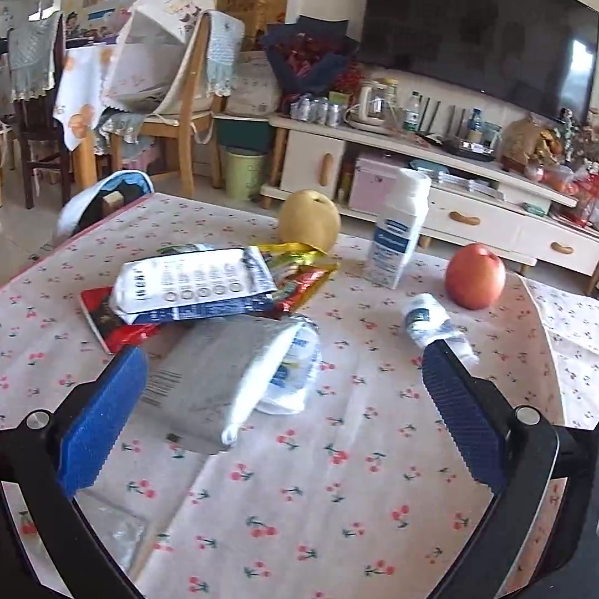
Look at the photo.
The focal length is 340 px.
If you ran np.flipud on the photo, which side would the red apple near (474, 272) appear on, right or left?
right

Suppose each object is pasted where the other one was. Is the red apple now to the right or left of the white packet near (206, 387)?
left

Suppose a lens blur is added that grows stronger with distance from the camera. Which of the white bottle near (397, 227) or the white packet near (206, 387) would be more blurred?
the white bottle

To swap the places of the white packet near (206, 387) and the white bottle near (397, 227), which way in the image must the white bottle near (397, 227) move, left or right?
left

If the image were rotated a full 360 degrees, which side would the white bottle near (397, 227) be on, left or right?
right

